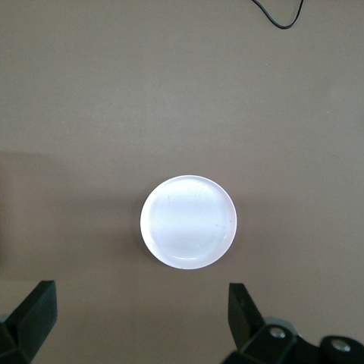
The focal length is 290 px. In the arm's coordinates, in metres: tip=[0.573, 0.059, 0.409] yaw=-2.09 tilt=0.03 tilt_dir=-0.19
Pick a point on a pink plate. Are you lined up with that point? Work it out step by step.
Pink plate: pixel (187, 221)
Where the gripper would land: (159, 196)
Offset right in the image ≈ 0.054 m
Offset up in the image ≈ -0.050 m
Image right, in the arm's axes = (cos(yaw), sin(yaw)) = (cos(-2.09), sin(-2.09)) = (-0.496, -0.868)
Image up, in the arm's axes = (-sin(yaw), cos(yaw)) = (0.868, -0.496)
Move = offset right × image right + offset up × image up = 0.054 × (-0.496, -0.868) + (-0.050) × (0.868, -0.496) = (-0.070, -0.022) m
Goal = tip + move = (0.573, 0.059) + (-0.070, -0.022) = (0.503, 0.037) m
Distance to move = √((-0.070)² + (-0.022)²) = 0.073 m
Lined up (within 0.02 m)? 0.073 ≥ 0.02, so no
